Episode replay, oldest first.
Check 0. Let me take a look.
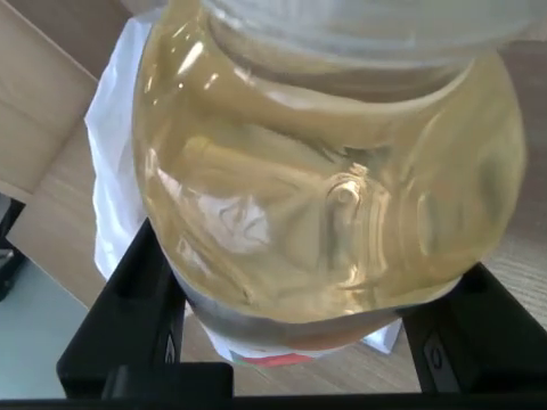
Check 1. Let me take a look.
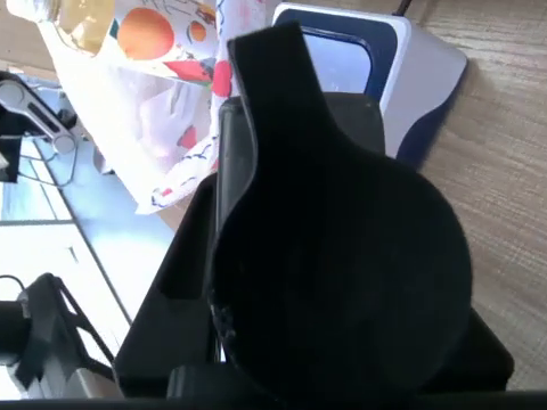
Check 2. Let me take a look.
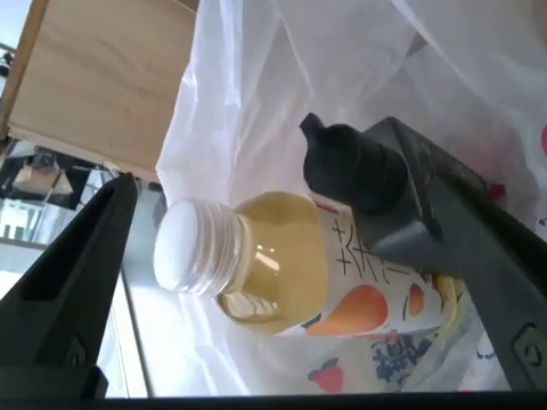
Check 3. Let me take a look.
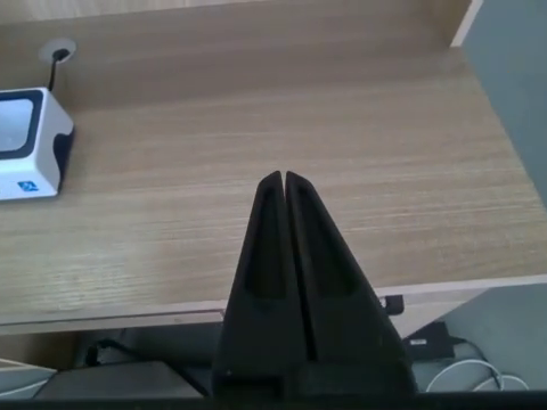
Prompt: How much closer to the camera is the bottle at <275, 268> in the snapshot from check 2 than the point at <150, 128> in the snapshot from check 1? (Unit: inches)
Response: 9.5 in

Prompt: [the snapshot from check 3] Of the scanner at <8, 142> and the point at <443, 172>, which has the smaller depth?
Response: The scanner at <8, 142>

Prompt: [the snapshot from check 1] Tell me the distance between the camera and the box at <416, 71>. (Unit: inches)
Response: Around 6.8 in

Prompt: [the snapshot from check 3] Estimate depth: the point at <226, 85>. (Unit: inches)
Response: Around 19.0 in

